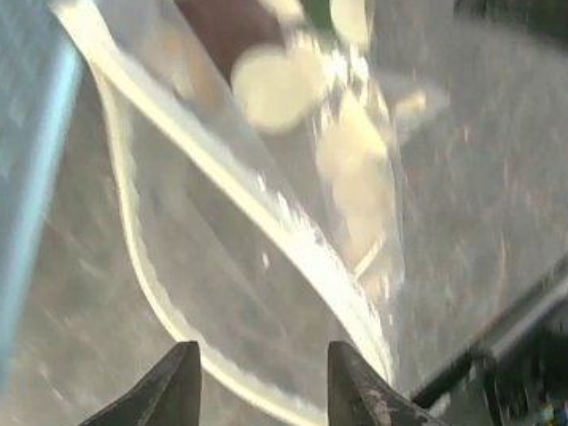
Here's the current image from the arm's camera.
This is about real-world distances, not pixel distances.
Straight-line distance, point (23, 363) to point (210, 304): 93 millimeters.
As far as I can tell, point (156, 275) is 269 millimeters from the camera.
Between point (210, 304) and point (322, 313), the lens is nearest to point (210, 304).
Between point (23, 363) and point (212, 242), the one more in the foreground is point (23, 363).
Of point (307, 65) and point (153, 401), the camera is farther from point (307, 65).
